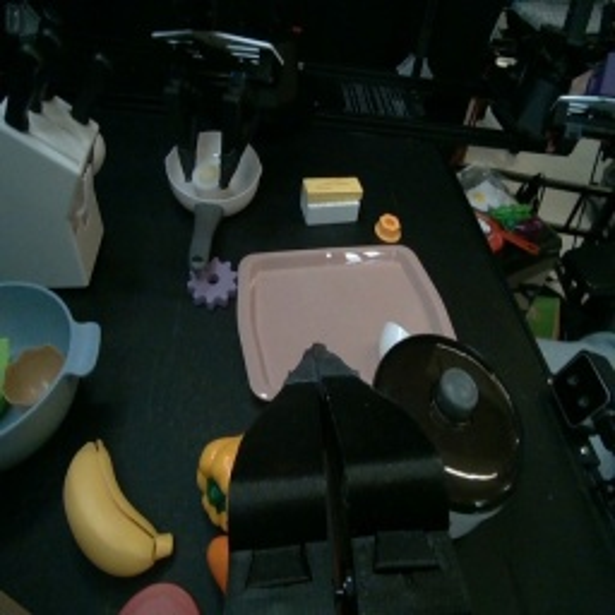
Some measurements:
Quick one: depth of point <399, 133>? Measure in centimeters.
71.6 cm.
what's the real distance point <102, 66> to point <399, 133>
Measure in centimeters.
53.2 cm.
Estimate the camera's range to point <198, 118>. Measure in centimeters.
38.4 cm.
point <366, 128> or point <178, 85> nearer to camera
Point <178, 85>.
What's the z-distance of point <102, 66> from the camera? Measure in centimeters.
33.4 cm.
